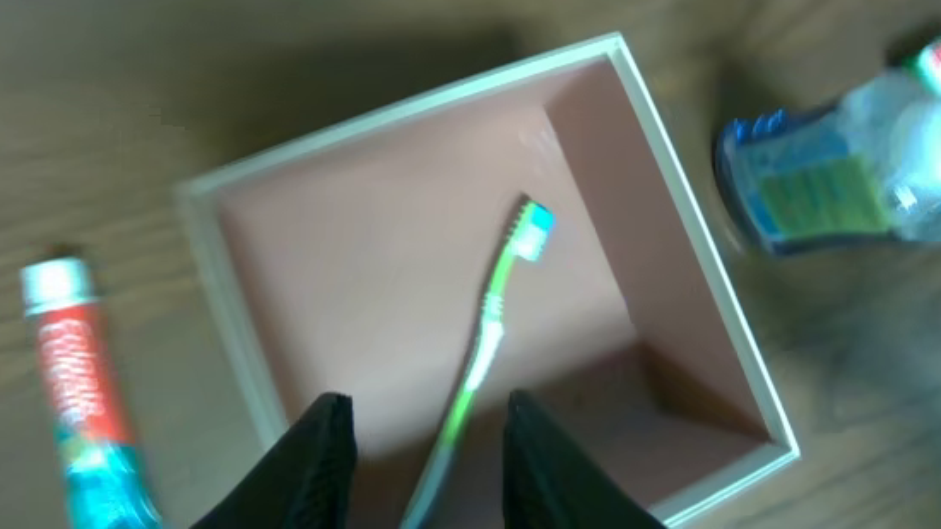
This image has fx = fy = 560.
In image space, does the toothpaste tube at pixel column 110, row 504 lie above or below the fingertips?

The toothpaste tube at pixel column 110, row 504 appears below the fingertips in the image.

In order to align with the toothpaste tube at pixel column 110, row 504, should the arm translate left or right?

Left, I think.

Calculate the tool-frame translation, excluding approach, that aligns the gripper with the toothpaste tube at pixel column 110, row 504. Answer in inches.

The gripper should go 5.6 inches to the left and 6.4 inches down.

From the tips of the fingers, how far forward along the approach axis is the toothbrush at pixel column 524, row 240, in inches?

8.0 inches.

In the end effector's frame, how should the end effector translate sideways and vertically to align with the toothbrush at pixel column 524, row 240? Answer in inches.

To line the gripper up with the toothbrush at pixel column 524, row 240 in its own frame, it should move 2.4 inches to the right and 2.9 inches down.

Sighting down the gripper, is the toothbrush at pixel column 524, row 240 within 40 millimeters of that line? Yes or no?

no

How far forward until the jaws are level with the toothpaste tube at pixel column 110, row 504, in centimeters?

Around 10.4 centimeters to go.

